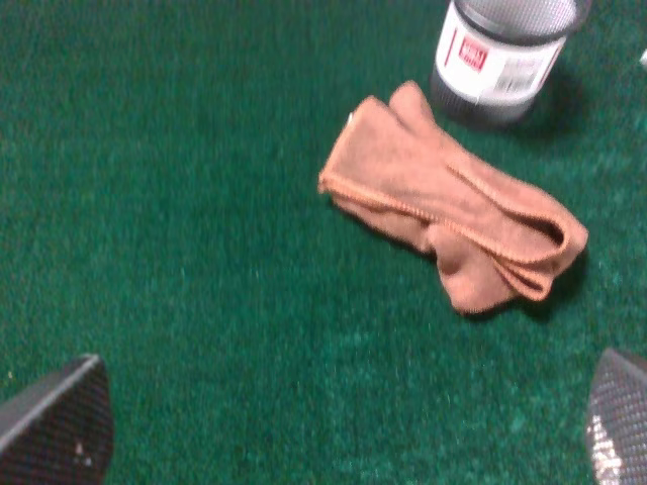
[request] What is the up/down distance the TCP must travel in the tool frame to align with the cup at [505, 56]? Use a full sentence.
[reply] In the gripper's frame, the cup at [505, 56] sits relative to its pointing line, up or down, at 1.3 in up.
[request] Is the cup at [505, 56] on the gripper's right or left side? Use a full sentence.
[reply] The side of the gripper that the cup at [505, 56] is on is the right.
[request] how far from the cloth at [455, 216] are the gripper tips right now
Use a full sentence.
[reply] The Euclidean distance from the gripper fingertips to the cloth at [455, 216] is 10.2 in.
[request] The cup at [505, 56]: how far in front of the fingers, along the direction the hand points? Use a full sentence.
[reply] To be level with the cup at [505, 56], the gripper must still advance 11.6 in.
